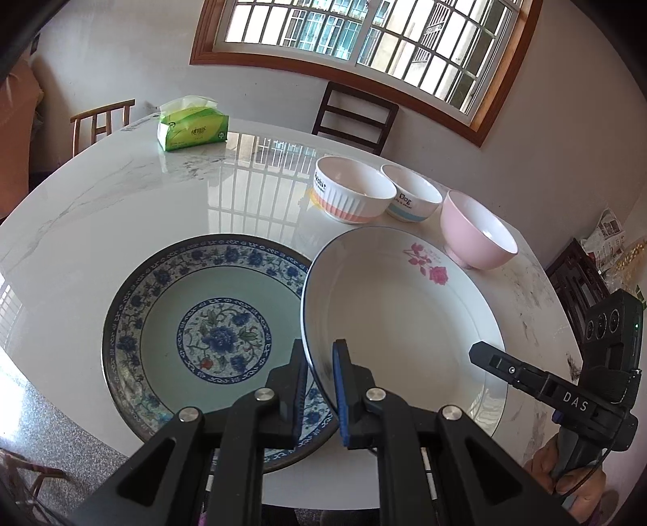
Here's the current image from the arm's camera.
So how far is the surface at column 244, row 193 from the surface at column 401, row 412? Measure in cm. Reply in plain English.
A straight line from the surface at column 244, row 193 to the surface at column 401, row 412 would be 33.2 centimetres long.

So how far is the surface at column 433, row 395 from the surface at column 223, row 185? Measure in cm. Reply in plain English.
A straight line from the surface at column 433, row 395 to the surface at column 223, row 185 would be 36.1 centimetres long.

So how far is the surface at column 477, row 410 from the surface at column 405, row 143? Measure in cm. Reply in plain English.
A straight line from the surface at column 477, row 410 to the surface at column 405, row 143 would be 124.3 centimetres long.

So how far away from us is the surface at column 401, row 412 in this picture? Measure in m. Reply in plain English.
Along the camera's viewing axis, the surface at column 401, row 412 is 0.069 metres out.

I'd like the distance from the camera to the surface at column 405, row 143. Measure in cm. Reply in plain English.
In this image, the depth of the surface at column 405, row 143 is roughly 105.4 centimetres.

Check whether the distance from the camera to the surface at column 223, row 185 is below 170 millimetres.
nope

